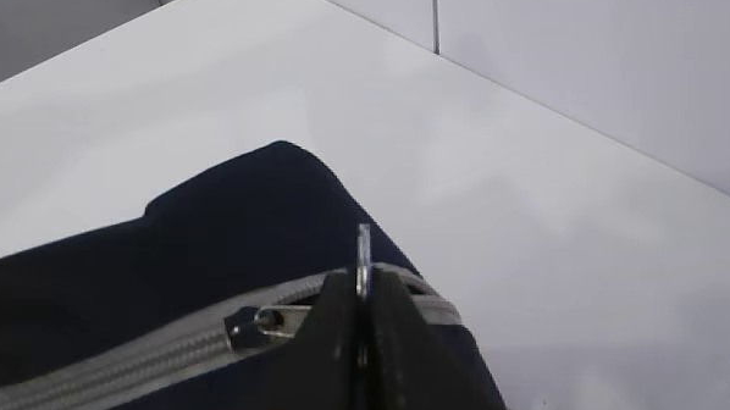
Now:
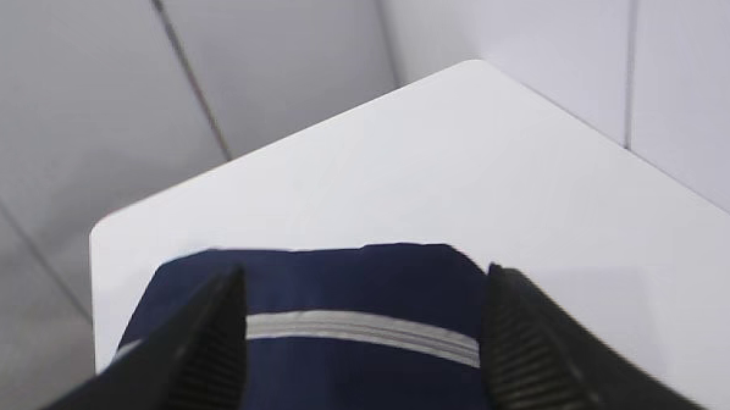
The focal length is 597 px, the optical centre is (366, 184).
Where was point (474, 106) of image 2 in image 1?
[257, 21]
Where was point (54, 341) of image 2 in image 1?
out of view
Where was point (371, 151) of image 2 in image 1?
[129, 85]
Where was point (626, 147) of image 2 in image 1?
[436, 51]
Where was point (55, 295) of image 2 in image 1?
out of view
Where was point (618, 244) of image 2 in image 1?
[442, 160]
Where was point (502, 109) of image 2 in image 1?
[290, 21]
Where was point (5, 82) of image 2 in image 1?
out of view
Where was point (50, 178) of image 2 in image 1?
out of view
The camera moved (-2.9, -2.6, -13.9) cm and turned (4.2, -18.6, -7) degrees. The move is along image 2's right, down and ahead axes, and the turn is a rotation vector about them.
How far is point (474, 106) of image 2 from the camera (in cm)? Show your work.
In image 1: (257, 21)
Lens distortion: small
With the camera's turn undone = (257, 21) rotated by (-4.2, 18.6, 7) degrees = (470, 68)
Disparity in y = 68 - 106 = -38 px
Pixels from centre = 68 - 184 = -116 px
Depth = (focal length · move down - pixels from centre · move ahead) / disparity = (597 · (-2.6) - (-116) · (-13.9)) / (-38) = (-1552.2 - 1612.4) / (-38) = -3164.6 / (-38) = 83.3 cm
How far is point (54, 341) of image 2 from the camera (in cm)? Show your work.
In image 1: out of view, so can't triangulate
Estimated depth ≈ 129.5 cm
